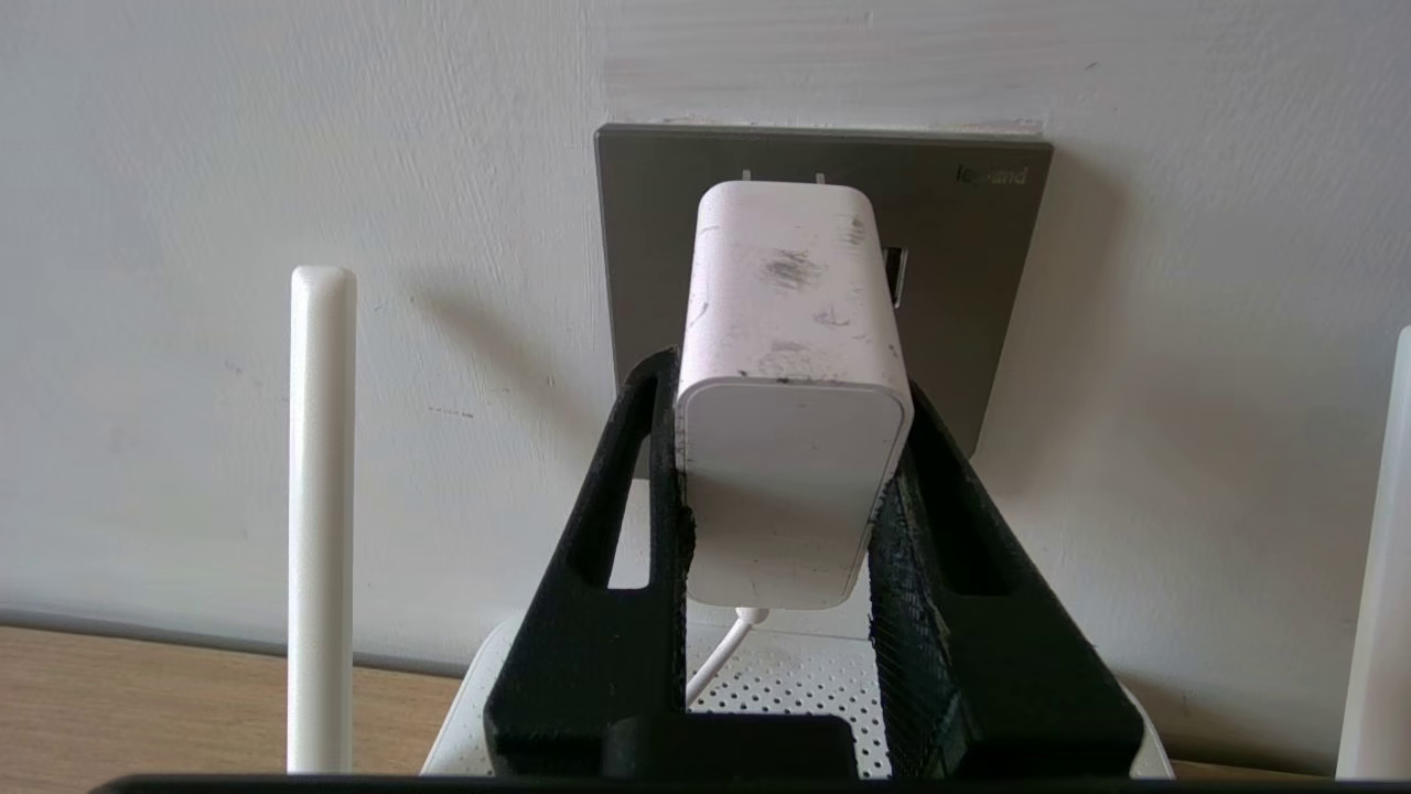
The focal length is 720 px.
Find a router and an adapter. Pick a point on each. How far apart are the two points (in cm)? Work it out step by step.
Router: pixel (772, 695), depth ≈ 19.9 cm
Adapter: pixel (788, 407), depth ≈ 9.1 cm
Offset in the image plane ≈ 8.1 cm
Depth offset = 19.9 − 9.1 = 10.8 cm
Distance = √(offset in the image plane² + depth offset²) = √(8.1² + 10.8²) = 13.5 cm
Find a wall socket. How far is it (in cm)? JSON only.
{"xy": [969, 276], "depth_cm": 13.7}
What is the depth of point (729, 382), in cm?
8.9
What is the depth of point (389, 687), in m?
0.242
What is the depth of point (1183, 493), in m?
0.164
